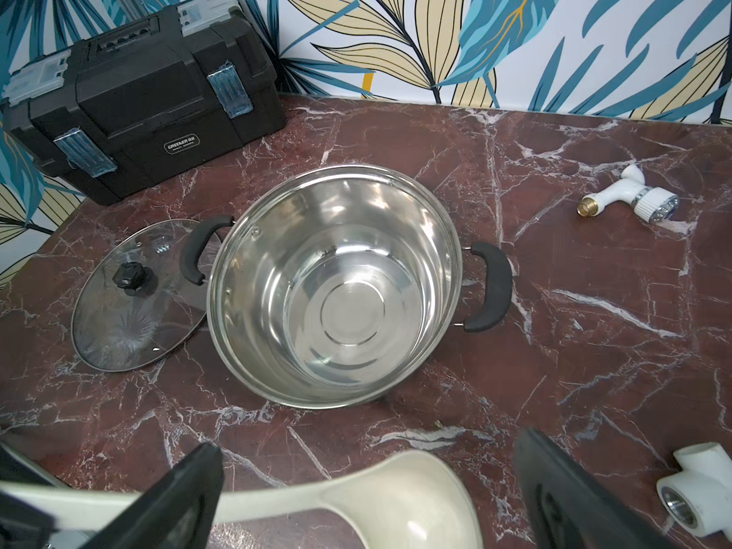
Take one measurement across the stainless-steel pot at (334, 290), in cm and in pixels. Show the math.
Real size ≈ 25.2 cm
Opposite edges: (215, 344), (454, 229)
Size in pixels = √((454 − 215)² + (344 − 229)²) = 265 px
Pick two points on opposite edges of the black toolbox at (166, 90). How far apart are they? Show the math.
Real size ≈ 39.7 cm
Opposite edges: (29, 151), (263, 48)
Size in pixels = √((263 − 29)² + (151 − 48)²) = 256 px
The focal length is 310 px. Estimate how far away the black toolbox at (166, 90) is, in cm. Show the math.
Depth = focal length × real size / size in pixels = 310 × 39.7 / 256 = 48.1 cm
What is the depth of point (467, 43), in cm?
52.5
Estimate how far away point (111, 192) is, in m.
0.576
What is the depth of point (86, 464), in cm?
37.2
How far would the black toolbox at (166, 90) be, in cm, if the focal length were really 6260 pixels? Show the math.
Depth = focal length × real size / size in pixels = 6260 × 39.7 / 256 = 970.8 cm
